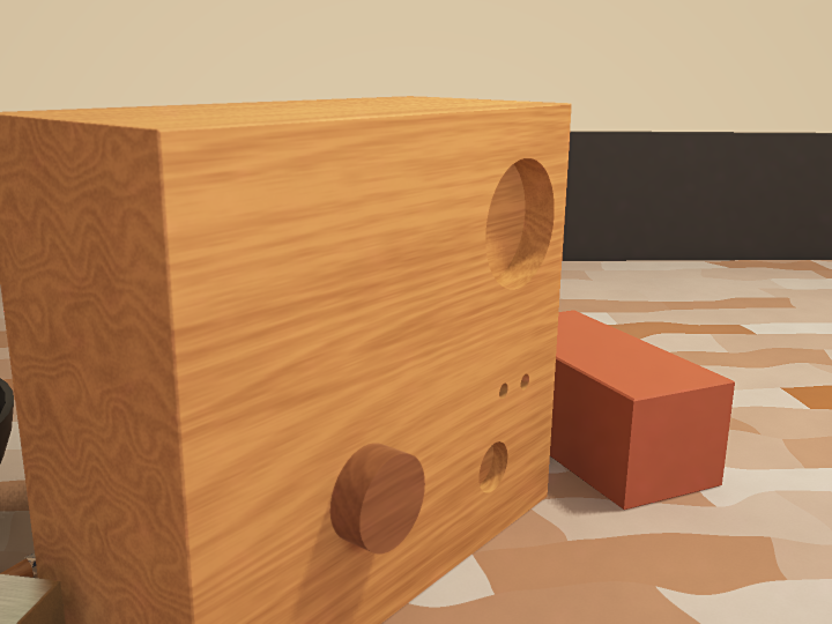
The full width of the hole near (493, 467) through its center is 2.1 cm.
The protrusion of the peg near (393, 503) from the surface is 1.2 cm.
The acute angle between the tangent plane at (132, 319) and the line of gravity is 0°.
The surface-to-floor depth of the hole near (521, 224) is 1.3 cm.
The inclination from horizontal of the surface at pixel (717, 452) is 90°.
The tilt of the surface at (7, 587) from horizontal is 0°.
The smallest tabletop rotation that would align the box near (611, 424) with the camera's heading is 25°.
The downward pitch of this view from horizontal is 16°.
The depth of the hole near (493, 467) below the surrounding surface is 0.7 cm.
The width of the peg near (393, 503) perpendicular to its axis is 3.2 cm.
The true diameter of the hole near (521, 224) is 4.9 cm.
